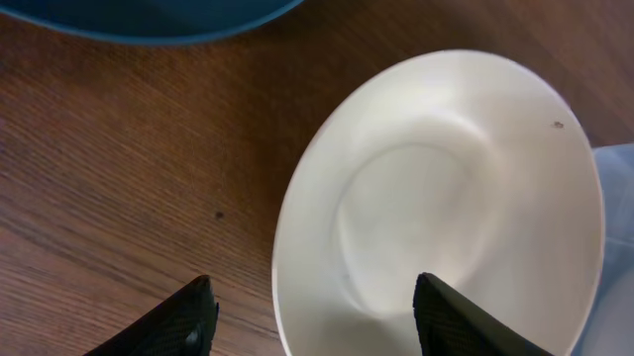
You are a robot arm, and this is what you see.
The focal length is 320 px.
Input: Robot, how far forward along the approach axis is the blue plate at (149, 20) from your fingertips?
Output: It's 101 mm.
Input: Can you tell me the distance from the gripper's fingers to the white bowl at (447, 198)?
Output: Around 150 mm to the white bowl at (447, 198).
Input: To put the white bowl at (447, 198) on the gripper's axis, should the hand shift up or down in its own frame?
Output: In the end effector's frame, the vertical direction toward the white bowl at (447, 198) is down.
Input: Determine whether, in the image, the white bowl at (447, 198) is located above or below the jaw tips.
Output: In the image, the white bowl at (447, 198) is above the jaw tips.
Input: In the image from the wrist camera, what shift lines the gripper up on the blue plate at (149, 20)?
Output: Translate 81 mm to the left and 73 mm up.
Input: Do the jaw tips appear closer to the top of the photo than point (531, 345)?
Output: Yes.
